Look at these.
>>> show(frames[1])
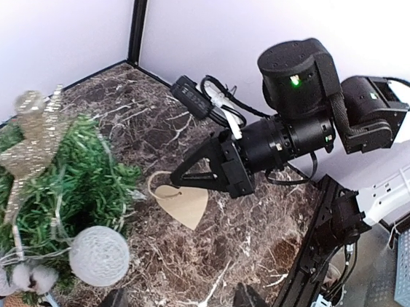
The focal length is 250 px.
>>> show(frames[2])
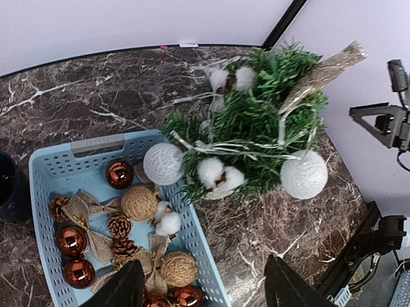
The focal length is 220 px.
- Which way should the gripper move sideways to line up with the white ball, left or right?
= right
